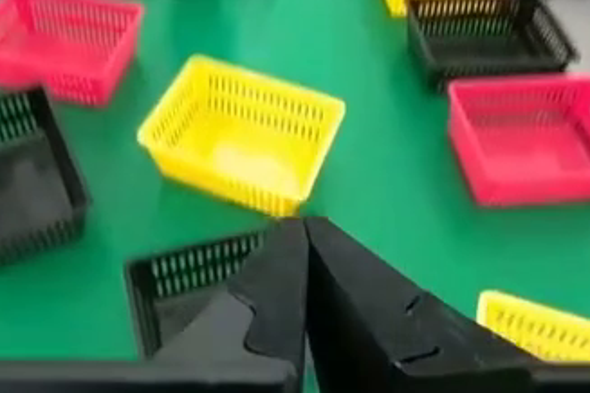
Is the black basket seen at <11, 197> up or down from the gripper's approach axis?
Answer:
down
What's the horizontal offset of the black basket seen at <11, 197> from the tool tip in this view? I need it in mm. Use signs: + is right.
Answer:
-212
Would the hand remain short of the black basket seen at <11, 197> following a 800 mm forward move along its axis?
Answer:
No.
